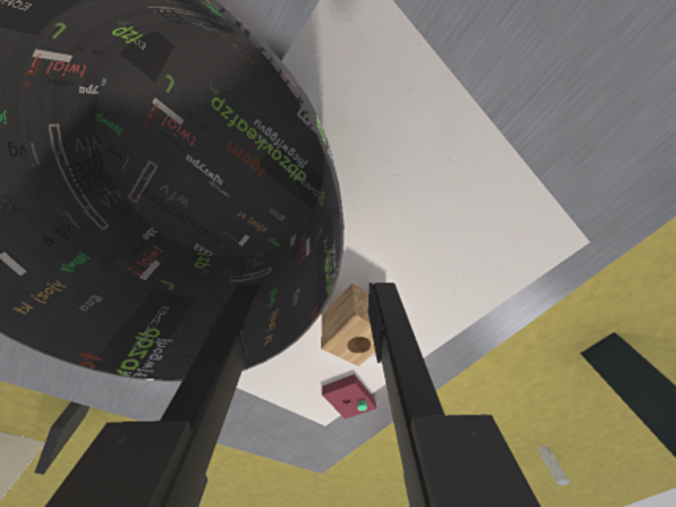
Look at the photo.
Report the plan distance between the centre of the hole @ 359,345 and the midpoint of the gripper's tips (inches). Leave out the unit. 6
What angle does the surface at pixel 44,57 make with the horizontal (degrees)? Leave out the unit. 85
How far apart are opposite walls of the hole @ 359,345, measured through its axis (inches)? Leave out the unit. 1
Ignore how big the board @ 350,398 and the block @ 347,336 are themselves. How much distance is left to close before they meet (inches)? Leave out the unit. 3
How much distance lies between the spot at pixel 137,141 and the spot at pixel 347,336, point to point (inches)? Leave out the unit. 10
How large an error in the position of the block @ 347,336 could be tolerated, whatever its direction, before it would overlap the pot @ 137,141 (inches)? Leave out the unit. 3
